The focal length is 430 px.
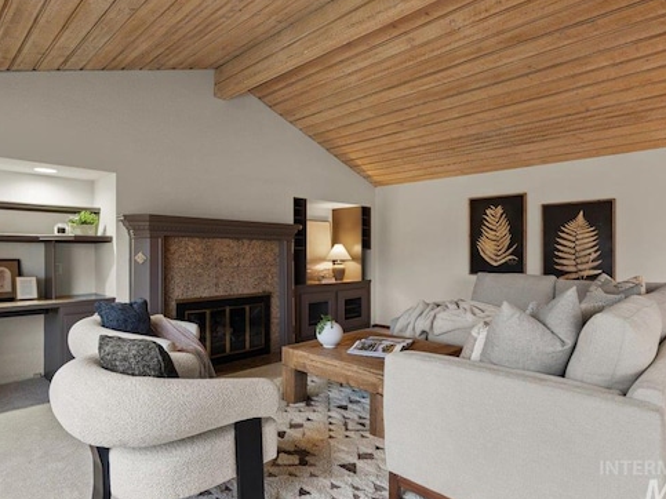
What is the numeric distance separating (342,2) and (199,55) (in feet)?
5.36

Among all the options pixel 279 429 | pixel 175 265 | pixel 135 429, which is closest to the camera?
pixel 135 429

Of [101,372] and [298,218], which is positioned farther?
[298,218]

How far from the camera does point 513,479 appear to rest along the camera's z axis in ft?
5.29

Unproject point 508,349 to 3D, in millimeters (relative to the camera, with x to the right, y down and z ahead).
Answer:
(754, 431, 1858)

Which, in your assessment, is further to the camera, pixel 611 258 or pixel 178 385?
pixel 611 258

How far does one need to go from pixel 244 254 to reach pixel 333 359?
7.27 ft

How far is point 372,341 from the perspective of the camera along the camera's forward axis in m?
3.38

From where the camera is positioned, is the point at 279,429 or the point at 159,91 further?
the point at 159,91

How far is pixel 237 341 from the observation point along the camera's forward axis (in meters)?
4.81

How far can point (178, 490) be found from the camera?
165 centimetres

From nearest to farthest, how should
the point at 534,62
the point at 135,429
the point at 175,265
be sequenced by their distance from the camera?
the point at 135,429 < the point at 534,62 < the point at 175,265

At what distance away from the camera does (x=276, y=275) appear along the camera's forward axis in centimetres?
520

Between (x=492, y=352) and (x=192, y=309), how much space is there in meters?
3.33

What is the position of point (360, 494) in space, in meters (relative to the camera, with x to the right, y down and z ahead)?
(0.14, 1.21, 2.12)

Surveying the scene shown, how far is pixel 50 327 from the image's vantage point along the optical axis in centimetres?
403

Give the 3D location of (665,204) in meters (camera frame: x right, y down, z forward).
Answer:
(3.43, -0.46, 4.47)

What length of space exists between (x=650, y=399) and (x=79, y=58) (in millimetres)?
4370

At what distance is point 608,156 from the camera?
4.81 metres

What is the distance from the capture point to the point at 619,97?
12.4 feet

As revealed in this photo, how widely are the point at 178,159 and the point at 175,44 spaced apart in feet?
3.92

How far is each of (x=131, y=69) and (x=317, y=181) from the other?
2.66m

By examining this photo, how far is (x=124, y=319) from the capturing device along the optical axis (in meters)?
2.71
